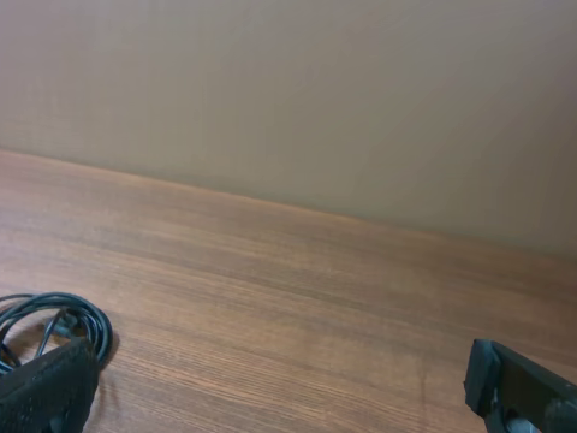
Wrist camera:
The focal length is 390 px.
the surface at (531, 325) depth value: 0.430 m
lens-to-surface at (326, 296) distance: 0.433 m
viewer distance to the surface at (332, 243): 0.545 m
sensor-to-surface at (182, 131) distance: 0.646 m
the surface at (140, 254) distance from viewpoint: 0.463 m
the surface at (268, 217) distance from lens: 0.597 m
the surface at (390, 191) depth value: 0.616 m
